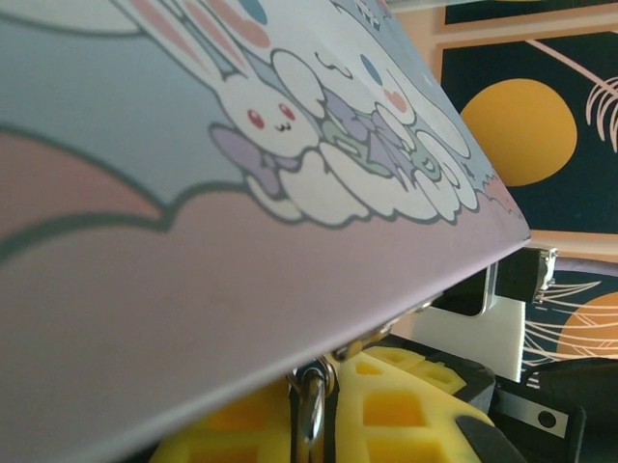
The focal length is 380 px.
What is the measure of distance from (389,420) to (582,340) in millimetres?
641

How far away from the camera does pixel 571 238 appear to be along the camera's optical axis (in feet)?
1.883

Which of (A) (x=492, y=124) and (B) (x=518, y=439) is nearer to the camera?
(B) (x=518, y=439)

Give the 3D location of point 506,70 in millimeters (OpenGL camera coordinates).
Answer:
(327, 268, -622)

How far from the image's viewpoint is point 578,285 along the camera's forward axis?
22.30 inches

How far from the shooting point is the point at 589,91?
1.892 ft

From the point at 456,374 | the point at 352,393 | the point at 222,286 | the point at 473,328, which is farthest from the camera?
the point at 473,328

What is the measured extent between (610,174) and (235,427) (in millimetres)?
691

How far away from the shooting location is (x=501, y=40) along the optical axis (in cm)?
62.7

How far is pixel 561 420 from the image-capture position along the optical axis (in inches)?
5.77

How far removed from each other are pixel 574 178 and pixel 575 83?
14.9cm

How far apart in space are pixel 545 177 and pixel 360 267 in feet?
2.120

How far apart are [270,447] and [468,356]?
0.478 ft

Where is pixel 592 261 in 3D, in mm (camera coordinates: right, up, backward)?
(424, -42, -562)

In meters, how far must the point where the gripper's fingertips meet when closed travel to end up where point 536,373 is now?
0.178

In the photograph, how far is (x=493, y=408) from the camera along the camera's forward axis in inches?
6.30

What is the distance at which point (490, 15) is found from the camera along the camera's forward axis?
635 millimetres

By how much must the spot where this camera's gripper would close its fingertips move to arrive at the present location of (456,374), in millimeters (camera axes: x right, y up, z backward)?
(54, -18, -46)

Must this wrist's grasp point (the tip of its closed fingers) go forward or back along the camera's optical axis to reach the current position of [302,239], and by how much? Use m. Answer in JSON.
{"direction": "back", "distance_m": 0.034}

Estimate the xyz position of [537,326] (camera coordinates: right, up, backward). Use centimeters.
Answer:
(35.5, -14.3, -58.3)

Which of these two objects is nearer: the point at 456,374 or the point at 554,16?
the point at 456,374

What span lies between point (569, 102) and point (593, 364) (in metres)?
0.537

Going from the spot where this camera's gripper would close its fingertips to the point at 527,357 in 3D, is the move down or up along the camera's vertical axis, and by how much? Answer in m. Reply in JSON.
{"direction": "down", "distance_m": 0.157}

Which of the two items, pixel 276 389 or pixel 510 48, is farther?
pixel 510 48

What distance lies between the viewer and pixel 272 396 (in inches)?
2.75

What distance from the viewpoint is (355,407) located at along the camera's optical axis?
0.067 metres

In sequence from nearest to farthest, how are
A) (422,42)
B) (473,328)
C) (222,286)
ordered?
(222,286) < (473,328) < (422,42)
